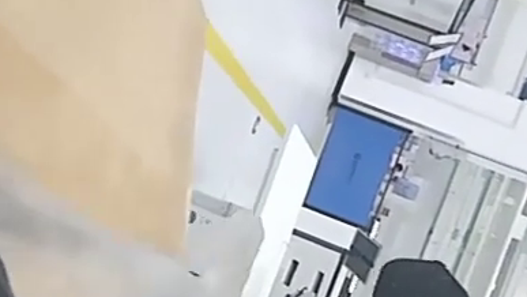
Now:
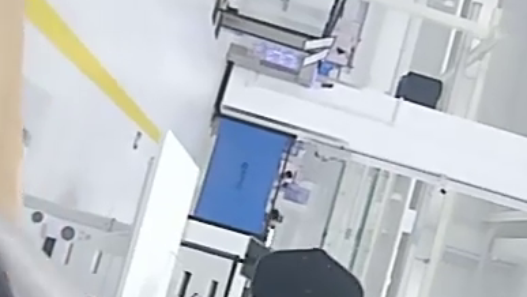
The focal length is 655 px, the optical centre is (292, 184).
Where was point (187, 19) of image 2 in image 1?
[313, 8]
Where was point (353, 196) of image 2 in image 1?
[463, 197]
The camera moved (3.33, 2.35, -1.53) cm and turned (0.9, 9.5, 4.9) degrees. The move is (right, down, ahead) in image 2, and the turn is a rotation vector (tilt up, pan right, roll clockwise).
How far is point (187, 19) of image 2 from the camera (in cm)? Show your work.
In image 1: (313, 8)
Lens distortion: small
With the camera's turn undone = (313, 8) rotated by (-0.9, -9.5, -4.9) degrees = (189, 21)
Parallax in x = 189 − 187 = 2 px, too small to triangulate
Estimated depth ≈ 498.8 cm
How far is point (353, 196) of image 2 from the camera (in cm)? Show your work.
In image 1: (463, 197)
Lens distortion: small
With the camera's turn undone = (463, 197) rotated by (-0.9, -9.5, -4.9) degrees = (352, 197)
Parallax in x = 352 − 353 = -1 px, too small to triangulate
Estimated depth ≈ 959.5 cm
